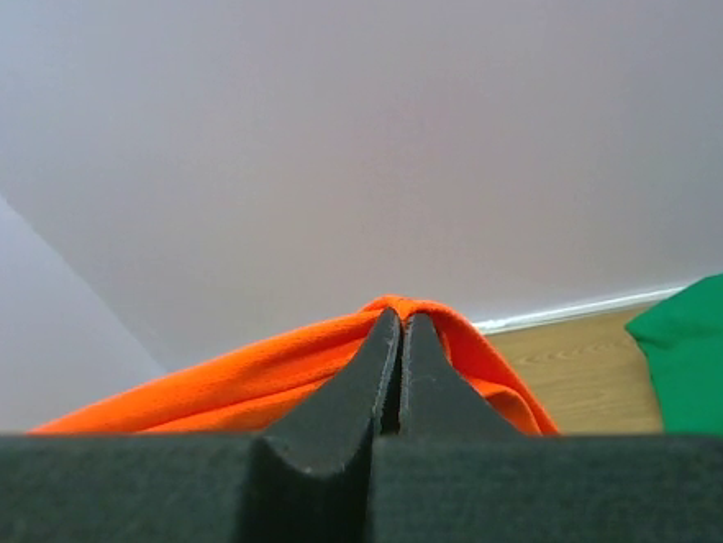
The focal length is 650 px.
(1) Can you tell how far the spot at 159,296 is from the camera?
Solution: about 1103 mm
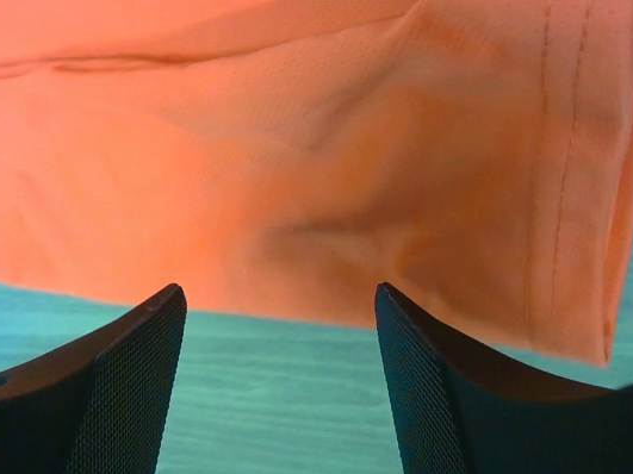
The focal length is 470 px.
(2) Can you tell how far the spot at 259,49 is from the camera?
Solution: about 144 mm
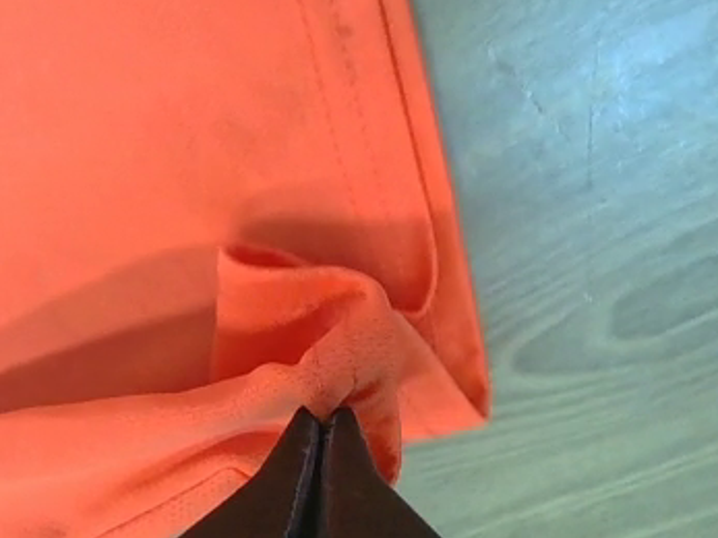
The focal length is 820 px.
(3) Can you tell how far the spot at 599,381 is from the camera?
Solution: about 192 mm
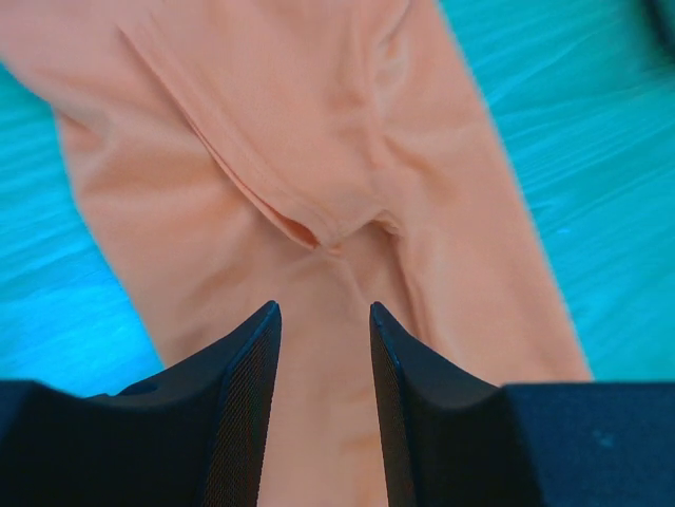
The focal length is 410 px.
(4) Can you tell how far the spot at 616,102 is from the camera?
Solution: about 290 mm
